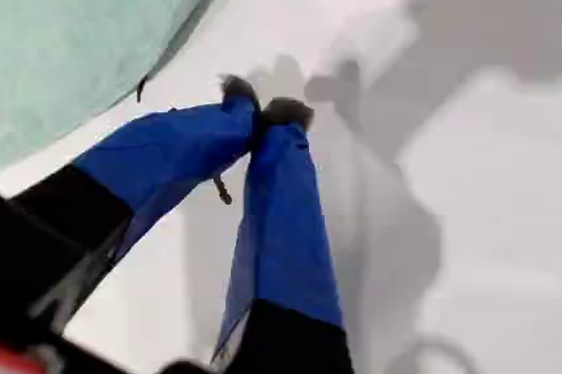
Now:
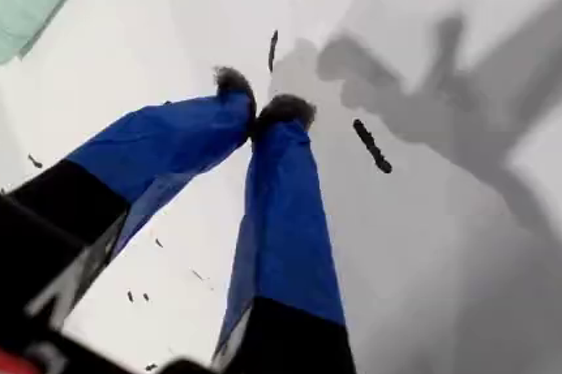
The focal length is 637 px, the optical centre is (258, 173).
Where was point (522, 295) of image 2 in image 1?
[340, 296]
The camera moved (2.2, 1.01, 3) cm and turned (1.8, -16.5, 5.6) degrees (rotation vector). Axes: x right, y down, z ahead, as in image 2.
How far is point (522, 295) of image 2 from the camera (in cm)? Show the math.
In image 1: (340, 296)
Lens distortion: small
With the camera's turn undone = (340, 296) rotated by (-1.8, 16.5, -5.6) degrees = (555, 310)
Parallax in x = 555 - 522 = 33 px
Pixels from centre = 555 - 258 = 297 px
Depth = (focal length * move right - pixels from centre * move ahead) / parallax = (637 * 2.2 - 297 * 3) / 33 = (1401.4 - 891) / 33 = 510.4 / 33 = 15.5 cm
